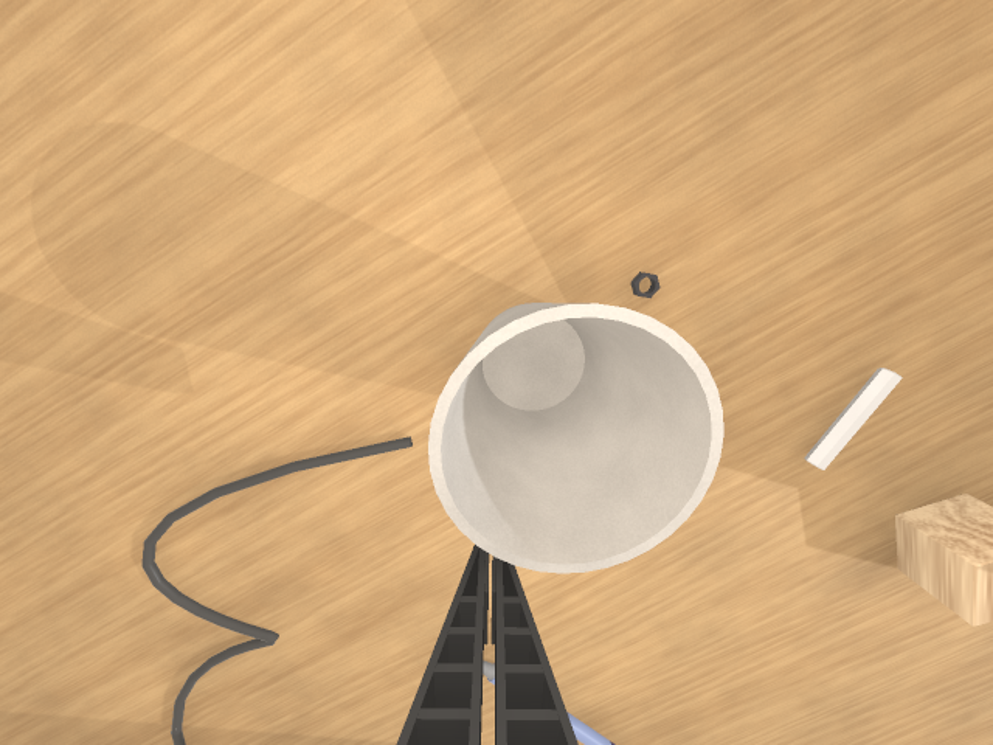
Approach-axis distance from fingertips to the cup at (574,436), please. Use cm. 4.3
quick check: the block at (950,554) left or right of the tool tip right
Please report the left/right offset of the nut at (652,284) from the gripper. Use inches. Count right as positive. +2.6
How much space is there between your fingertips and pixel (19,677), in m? 0.290
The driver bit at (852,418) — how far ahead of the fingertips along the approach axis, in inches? 2.9
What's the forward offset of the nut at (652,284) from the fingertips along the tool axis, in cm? 7.5
